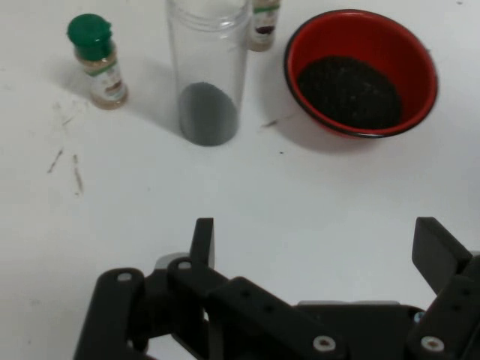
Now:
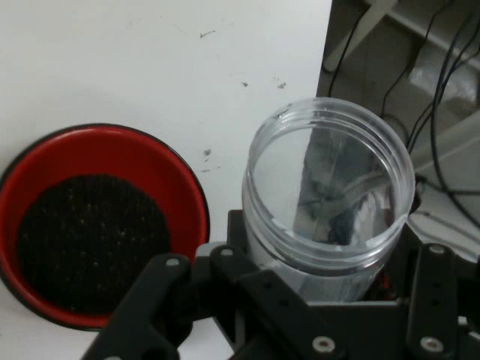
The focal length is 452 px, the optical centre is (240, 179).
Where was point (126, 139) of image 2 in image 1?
[376, 22]
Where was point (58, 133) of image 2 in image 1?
[331, 13]
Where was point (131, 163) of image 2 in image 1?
[376, 46]
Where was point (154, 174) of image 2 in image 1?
[393, 54]
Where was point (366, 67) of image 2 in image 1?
out of view
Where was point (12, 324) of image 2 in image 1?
[286, 146]
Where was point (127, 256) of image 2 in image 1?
[372, 102]
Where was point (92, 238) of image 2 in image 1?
[350, 84]
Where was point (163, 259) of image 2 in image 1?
on the gripper
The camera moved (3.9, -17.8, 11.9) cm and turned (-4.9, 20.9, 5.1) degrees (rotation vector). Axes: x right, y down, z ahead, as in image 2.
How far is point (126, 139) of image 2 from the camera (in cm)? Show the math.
In image 1: (376, 22)
Lens distortion: small
Without the rotation = (376, 22) rotated by (4.9, -20.9, -5.1) degrees = (193, -21)
Disparity in y = -21 - 139 = -160 px
Pixels from centre = -21 - 179 = -200 px
Depth = (focal length · move down - pixels from centre · move ahead) / disparity = (452 · (-17.8) - (-200) · 11.9) / (-160) = (-8045.6 - (-2380)) / (-160) = -5665.6 / (-160) = 35.4 cm
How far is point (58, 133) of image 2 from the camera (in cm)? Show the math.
In image 1: (331, 13)
Lens distortion: small
Without the rotation = (331, 13) rotated by (4.9, -20.9, -5.1) degrees = (147, -33)
Disparity in y = -33 - 133 = -166 px
Pixels from centre = -33 - 179 = -212 px
Depth = (focal length · move down - pixels from centre · move ahead) / disparity = (452 · (-17.8) - (-212) · 11.9) / (-166) = (-8045.6 - (-2522.8)) / (-166) = -5522.8 / (-166) = 33.3 cm
